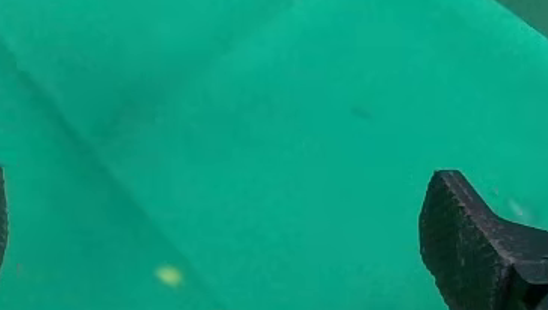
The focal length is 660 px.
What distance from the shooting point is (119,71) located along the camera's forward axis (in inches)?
23.48

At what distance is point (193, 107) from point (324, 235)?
16.0 cm

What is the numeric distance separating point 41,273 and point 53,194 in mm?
70

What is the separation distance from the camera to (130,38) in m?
0.608

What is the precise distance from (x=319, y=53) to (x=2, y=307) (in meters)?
0.347

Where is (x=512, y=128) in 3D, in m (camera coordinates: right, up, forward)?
(0.175, 0.020, 0.519)

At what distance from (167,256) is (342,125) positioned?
0.579 feet

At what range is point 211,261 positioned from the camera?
0.522 m

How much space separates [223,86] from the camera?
0.574 m

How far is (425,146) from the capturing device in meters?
0.525

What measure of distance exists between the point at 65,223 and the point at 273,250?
0.185 meters

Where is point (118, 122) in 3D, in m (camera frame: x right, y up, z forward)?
(-0.141, 0.029, 0.579)

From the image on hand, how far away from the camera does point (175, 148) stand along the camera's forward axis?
561mm

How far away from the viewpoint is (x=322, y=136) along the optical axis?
54.2 cm

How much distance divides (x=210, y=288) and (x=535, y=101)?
284 millimetres

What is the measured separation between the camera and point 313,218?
519 mm

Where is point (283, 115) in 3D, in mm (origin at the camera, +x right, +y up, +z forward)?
(6, 33, 555)

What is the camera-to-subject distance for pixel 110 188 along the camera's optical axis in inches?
22.01
